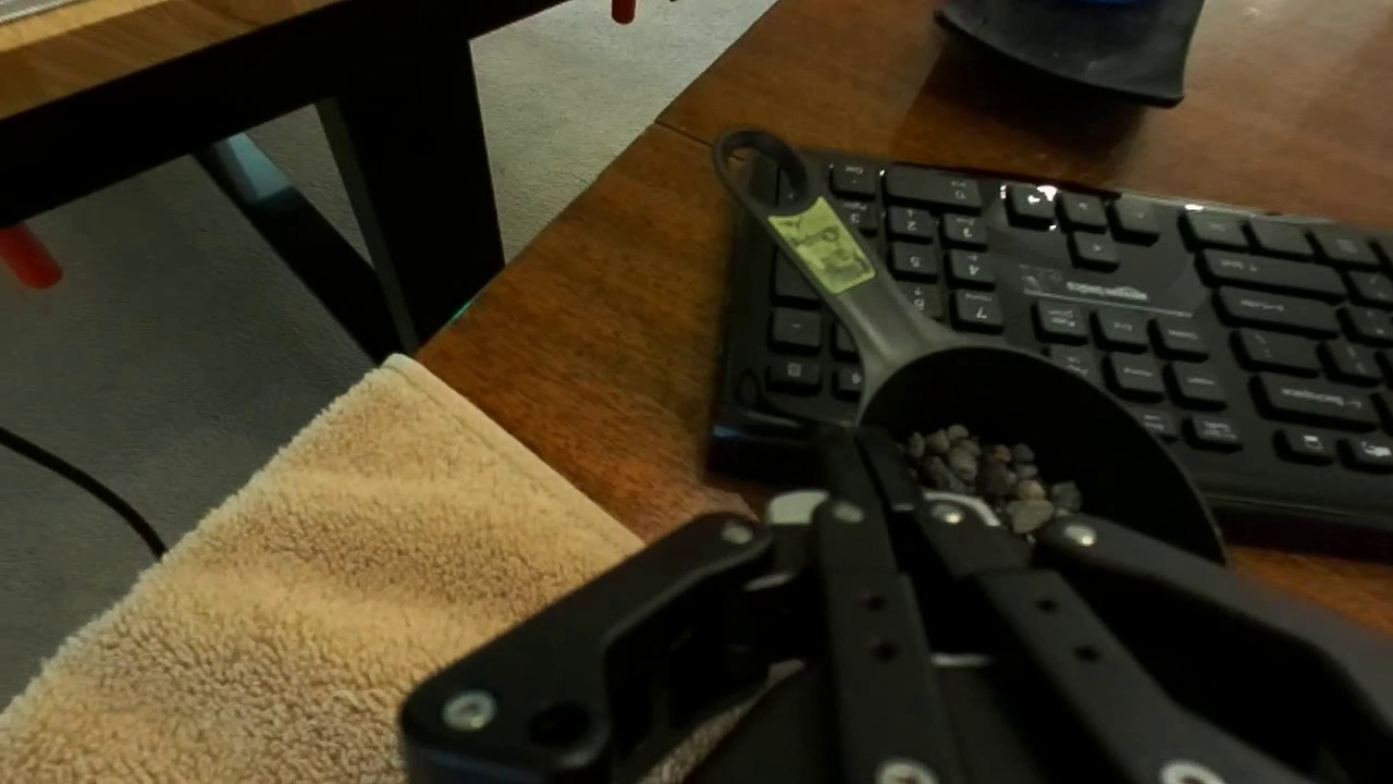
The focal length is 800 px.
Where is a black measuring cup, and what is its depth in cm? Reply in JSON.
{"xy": [945, 379], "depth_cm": 18.3}
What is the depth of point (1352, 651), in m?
0.095
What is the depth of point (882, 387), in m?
0.174
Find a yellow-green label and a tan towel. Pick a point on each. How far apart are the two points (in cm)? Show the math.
Yellow-green label: pixel (810, 230), depth ≈ 18.5 cm
Tan towel: pixel (404, 537), depth ≈ 20.5 cm
Difference in the image plane ≈ 12.6 cm
Depth difference = 20.5 − 18.5 = 2.0 cm
Total distance = √(difference in the image plane² + depth difference²) = √(12.6² + 2.0²) = 12.8 cm
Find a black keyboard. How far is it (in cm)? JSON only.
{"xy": [1211, 306], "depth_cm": 26.6}
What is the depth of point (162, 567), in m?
0.200
